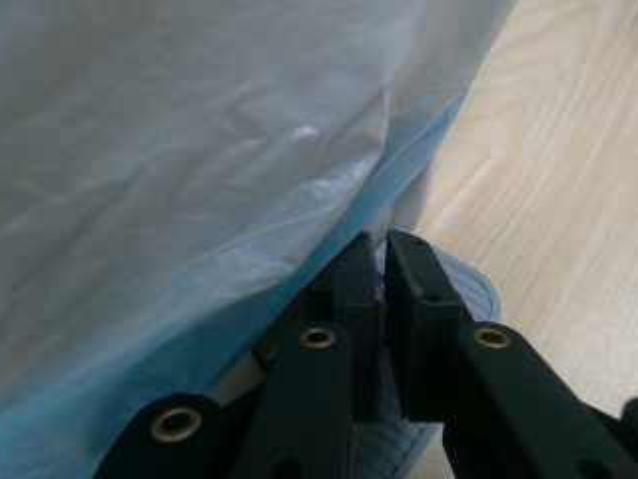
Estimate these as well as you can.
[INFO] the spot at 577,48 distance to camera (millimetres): 190
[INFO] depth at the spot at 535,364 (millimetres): 55
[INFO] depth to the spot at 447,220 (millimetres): 140
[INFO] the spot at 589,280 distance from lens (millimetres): 122
